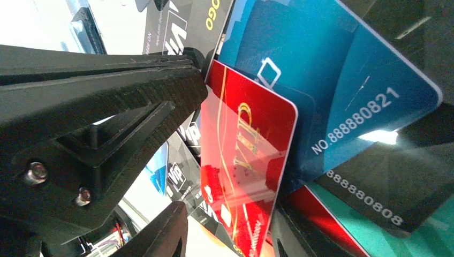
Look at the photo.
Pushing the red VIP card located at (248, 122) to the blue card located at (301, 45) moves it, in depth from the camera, closer
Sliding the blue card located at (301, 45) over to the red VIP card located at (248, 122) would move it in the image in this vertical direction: down.
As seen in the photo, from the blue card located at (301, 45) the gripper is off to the left.
